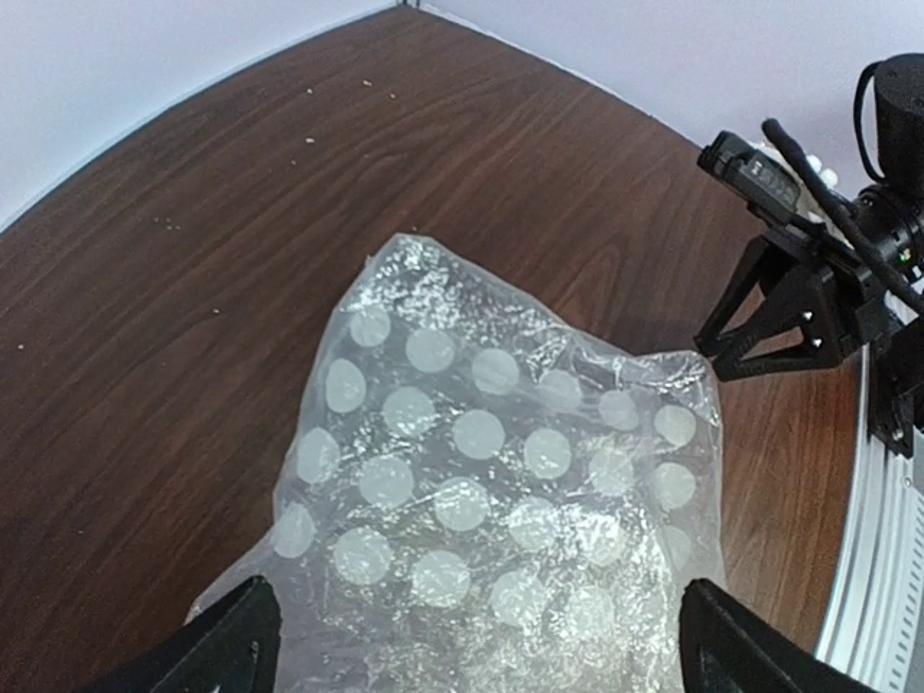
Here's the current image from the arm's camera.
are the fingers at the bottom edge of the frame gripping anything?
can't tell, their tips are apart with dotted plastic between them
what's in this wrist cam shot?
A wrist camera looks down at a dark wood-grain table with a clear plastic sheet or bag with pale dots on it, and a black robot gripper reaches in from the right.
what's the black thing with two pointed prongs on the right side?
another robot arm's gripper
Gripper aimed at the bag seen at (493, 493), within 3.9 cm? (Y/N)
N.
